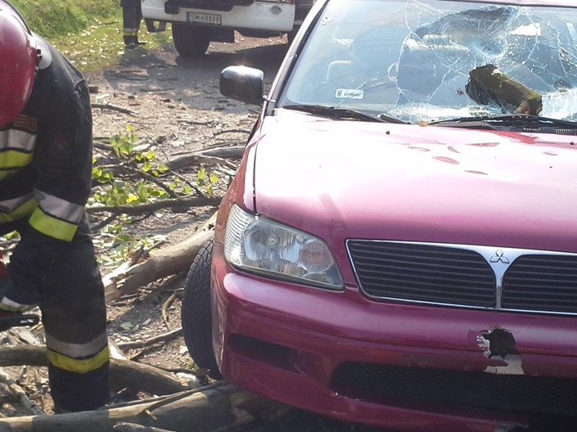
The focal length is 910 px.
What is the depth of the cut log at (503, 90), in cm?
384.2
